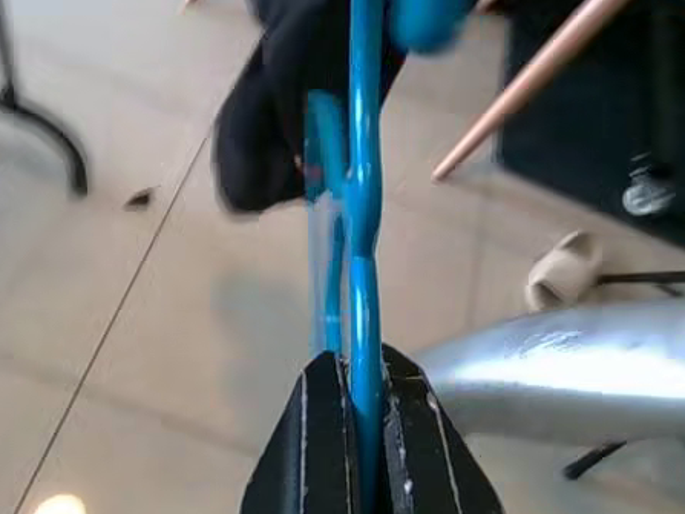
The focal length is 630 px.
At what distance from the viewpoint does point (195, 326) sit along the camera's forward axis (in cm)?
88.4

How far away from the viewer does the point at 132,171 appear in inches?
39.87

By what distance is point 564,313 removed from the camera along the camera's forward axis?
411 millimetres

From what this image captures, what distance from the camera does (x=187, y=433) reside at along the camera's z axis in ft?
2.651

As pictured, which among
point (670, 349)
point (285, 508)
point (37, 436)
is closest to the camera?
point (285, 508)

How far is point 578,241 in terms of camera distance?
1.192 metres

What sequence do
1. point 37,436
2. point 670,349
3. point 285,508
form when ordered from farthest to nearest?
1. point 37,436
2. point 670,349
3. point 285,508

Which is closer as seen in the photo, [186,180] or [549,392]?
[549,392]

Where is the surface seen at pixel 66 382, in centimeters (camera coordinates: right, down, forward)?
(-36.9, 16.8, 80.6)

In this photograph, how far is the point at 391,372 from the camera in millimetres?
87

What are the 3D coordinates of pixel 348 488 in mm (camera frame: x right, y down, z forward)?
(1, 26, 70)

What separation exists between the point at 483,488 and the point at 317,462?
20 millimetres

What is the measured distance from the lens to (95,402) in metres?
0.800

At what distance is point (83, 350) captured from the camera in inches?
32.73

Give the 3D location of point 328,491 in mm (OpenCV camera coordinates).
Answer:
(-2, 26, 69)

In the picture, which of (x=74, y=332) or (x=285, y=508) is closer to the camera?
(x=285, y=508)

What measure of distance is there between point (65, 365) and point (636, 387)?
2.337 feet

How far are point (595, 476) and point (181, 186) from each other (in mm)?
790

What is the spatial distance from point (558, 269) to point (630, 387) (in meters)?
0.799

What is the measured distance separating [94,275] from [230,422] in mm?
298

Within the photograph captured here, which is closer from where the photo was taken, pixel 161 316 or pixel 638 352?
pixel 638 352

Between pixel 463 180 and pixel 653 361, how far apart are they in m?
0.944

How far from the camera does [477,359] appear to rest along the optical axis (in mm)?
426
